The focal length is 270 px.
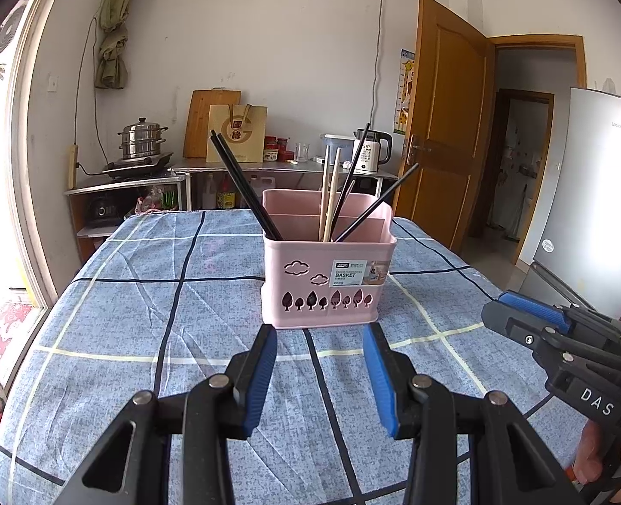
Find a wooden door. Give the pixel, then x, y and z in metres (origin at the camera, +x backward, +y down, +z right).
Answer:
[447, 130], at (-1.350, -0.762, 0.836)

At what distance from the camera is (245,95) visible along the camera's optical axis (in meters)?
1.394

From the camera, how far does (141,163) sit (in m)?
1.044

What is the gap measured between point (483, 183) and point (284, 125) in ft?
8.120

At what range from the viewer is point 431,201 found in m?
1.553

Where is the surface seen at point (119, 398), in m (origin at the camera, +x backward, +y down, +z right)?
(-0.171, 0.133, -0.181)

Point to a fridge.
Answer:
(602,207)

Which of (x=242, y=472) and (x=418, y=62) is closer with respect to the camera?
(x=242, y=472)

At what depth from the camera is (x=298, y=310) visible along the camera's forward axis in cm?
29.8

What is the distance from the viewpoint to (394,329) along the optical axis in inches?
12.17

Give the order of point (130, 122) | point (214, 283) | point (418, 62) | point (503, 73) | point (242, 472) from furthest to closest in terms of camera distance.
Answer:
point (503, 73) > point (130, 122) > point (418, 62) > point (214, 283) > point (242, 472)

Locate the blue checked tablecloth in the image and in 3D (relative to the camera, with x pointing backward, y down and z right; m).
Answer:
(151, 311), at (-0.286, 0.072, -0.203)

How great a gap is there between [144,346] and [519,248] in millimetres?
3230

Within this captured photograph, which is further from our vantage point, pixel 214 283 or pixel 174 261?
pixel 174 261

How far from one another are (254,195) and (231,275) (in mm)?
181

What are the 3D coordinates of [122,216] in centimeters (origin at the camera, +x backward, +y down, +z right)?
(-116.7, -20.7, -102.5)

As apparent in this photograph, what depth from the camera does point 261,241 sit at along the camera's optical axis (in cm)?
49.4

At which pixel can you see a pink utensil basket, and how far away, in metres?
(327, 276), 0.282 metres

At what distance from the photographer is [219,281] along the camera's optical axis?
36.5 centimetres

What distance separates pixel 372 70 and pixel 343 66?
21.0cm

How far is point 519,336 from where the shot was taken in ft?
0.366

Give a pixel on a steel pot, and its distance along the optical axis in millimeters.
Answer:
(144, 134), 1077 millimeters
